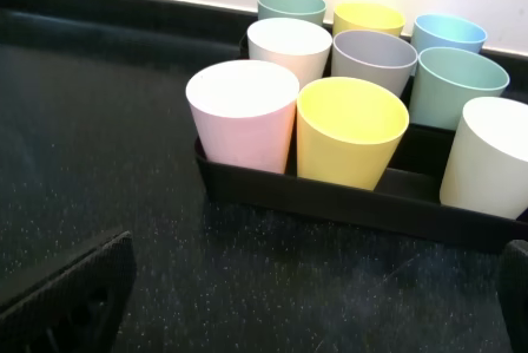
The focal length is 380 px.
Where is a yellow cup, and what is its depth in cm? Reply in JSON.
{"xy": [352, 116], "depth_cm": 29.9}
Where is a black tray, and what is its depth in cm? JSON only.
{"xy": [402, 209], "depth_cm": 26.4}
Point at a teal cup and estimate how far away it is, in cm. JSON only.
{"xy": [449, 87], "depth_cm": 29.9}
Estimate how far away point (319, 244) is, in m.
0.271
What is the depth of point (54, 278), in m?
0.078
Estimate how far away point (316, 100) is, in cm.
28.4
